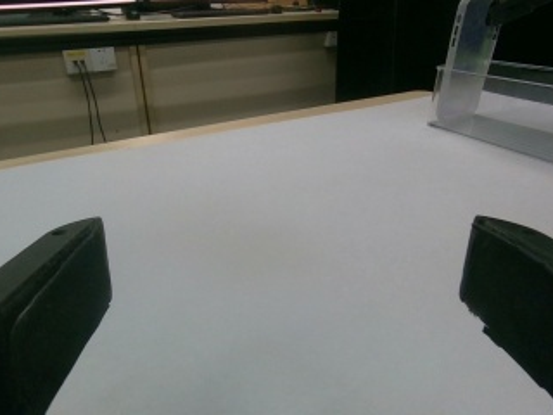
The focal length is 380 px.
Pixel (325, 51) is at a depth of 186 cm.
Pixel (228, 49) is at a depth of 156 cm.
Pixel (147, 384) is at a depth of 17 cm.
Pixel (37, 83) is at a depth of 119 cm.
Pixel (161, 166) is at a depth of 37 cm.
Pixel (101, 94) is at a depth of 133 cm.
